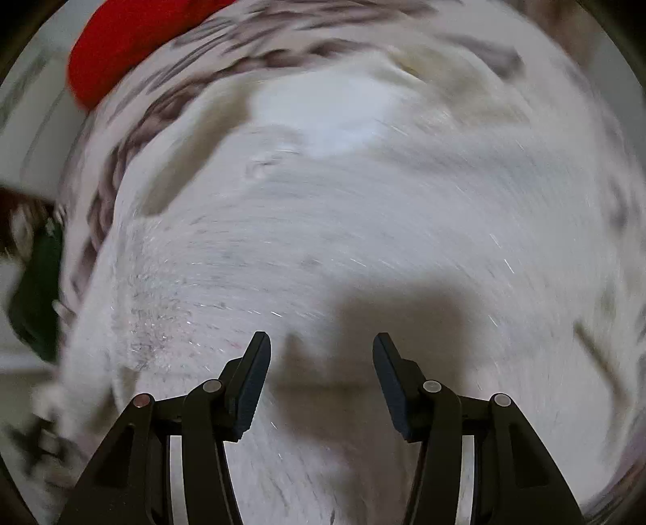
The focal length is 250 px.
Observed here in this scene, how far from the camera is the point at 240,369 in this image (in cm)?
9.1

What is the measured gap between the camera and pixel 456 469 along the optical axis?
0.127ft

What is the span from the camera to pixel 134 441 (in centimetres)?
4.5
